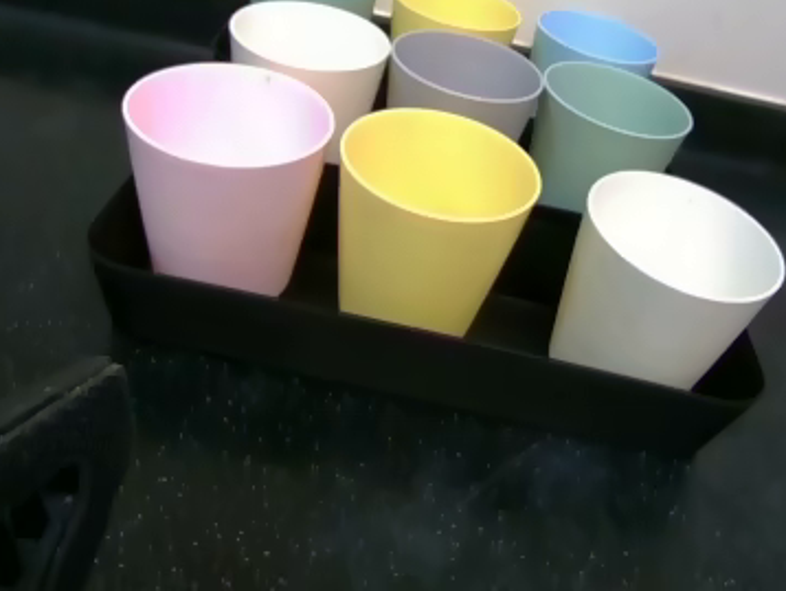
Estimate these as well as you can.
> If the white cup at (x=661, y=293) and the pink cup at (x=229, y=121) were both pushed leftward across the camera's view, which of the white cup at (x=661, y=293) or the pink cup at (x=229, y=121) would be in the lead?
the pink cup
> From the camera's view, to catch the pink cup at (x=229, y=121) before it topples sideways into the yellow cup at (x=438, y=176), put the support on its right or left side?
right
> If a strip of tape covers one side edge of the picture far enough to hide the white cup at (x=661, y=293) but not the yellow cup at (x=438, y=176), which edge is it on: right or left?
right
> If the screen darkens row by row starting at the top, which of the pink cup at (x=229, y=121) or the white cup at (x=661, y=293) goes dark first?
the pink cup
